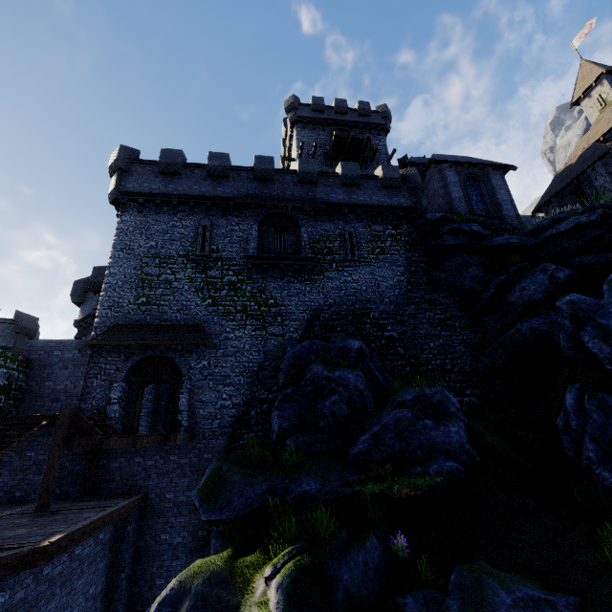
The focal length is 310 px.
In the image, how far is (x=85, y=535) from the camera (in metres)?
8.62

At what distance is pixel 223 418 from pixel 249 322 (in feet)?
16.8

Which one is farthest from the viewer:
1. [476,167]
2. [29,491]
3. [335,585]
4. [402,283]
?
[476,167]

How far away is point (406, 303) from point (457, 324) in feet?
10.2

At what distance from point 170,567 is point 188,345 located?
9394 millimetres

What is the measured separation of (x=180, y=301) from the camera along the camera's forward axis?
1706cm

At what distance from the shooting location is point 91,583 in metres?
10.2

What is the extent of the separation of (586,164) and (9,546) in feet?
122

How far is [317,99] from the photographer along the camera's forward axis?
32312 millimetres

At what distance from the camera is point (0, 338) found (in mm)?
26812

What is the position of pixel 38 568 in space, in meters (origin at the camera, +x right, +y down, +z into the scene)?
(-6.82, 6.69, 7.80)

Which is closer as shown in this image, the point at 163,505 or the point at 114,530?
the point at 114,530

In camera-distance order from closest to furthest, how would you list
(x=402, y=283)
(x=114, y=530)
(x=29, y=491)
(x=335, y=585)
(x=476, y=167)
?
(x=335, y=585) < (x=114, y=530) < (x=29, y=491) < (x=402, y=283) < (x=476, y=167)

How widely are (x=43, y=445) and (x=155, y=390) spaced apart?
6.94 m

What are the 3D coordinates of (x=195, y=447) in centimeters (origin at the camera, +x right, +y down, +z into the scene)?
(-518, 661, 1434)

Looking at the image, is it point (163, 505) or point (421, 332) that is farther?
point (421, 332)

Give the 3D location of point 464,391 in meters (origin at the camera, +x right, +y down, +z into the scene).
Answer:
(8.30, 4.49, 16.05)

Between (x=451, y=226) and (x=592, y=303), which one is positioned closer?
(x=592, y=303)

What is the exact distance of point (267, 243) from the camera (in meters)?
19.7

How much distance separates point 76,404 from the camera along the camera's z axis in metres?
14.4

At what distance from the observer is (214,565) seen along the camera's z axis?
7.45 metres

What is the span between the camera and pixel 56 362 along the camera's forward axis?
14938 millimetres

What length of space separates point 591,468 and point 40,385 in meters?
21.5
